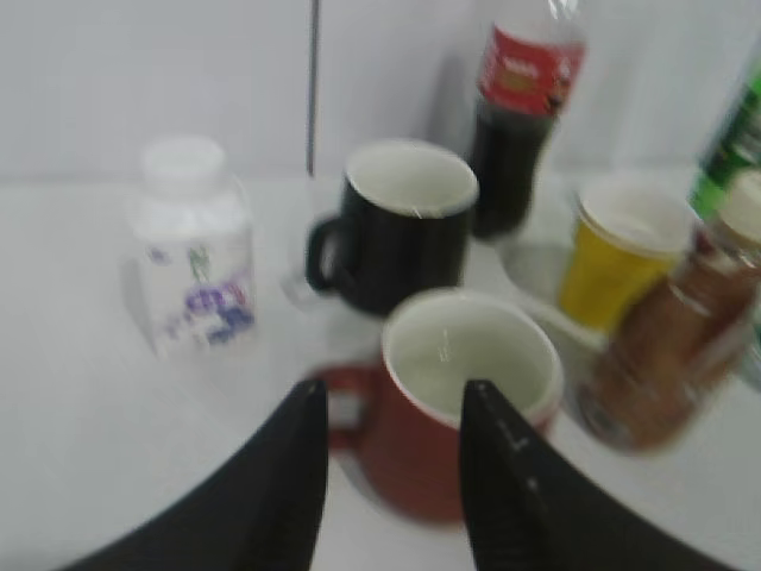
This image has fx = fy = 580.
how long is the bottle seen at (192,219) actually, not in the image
0.11 metres
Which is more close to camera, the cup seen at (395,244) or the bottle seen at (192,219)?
the bottle
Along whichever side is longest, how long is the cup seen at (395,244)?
0.11 metres
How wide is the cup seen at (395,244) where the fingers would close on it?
0.08 metres
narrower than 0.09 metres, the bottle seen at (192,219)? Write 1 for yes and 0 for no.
1
